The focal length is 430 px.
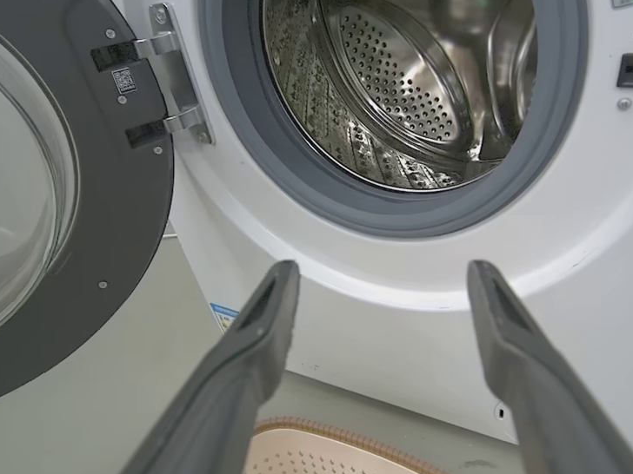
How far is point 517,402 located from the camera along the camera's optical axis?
76mm

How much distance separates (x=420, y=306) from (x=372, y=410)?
0.25 m

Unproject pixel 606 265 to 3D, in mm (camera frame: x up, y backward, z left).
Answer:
(-23, -319, -234)

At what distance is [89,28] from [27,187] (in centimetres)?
14.9

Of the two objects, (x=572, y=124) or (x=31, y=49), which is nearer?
(x=572, y=124)

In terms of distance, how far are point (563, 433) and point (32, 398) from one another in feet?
3.12

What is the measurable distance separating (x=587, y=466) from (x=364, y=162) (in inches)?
26.18

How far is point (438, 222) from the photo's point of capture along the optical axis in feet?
1.32

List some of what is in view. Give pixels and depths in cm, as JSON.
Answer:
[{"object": "hinge", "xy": [169, 72], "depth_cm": 45.6}, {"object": "steel drum", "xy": [413, 72], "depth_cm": 71.7}]

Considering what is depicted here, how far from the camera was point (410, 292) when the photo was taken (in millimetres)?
465

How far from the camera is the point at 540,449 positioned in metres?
0.07

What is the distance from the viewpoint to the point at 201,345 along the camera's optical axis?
2.701 ft

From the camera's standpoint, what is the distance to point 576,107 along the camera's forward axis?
0.29m

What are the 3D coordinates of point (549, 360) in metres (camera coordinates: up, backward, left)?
(-0.023, -0.074, -0.043)

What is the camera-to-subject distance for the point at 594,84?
27.6 cm

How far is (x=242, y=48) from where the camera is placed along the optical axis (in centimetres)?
44.4

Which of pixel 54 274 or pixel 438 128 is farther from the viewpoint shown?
pixel 438 128

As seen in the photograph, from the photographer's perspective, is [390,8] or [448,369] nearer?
[448,369]
